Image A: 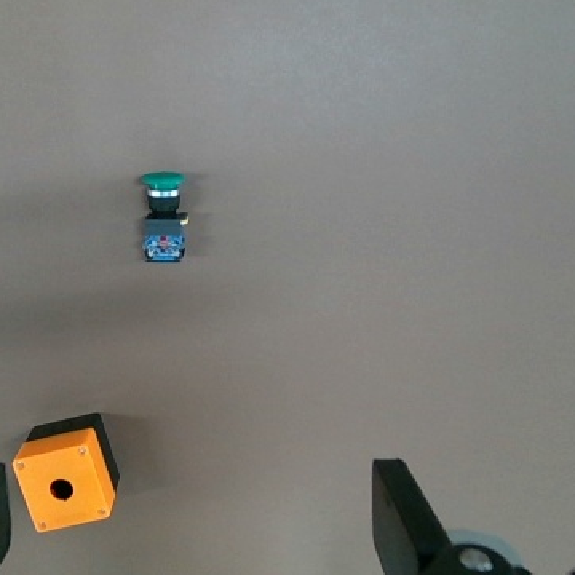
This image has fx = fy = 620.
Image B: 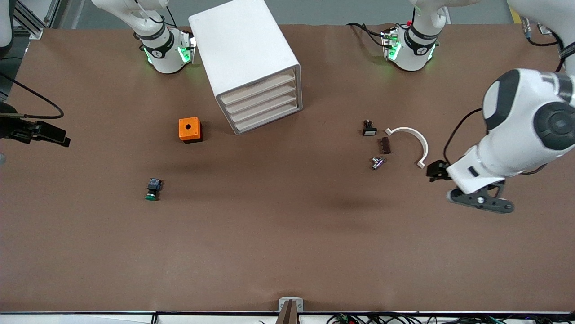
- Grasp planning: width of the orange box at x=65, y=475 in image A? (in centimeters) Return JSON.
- {"result_cm": 8.4}
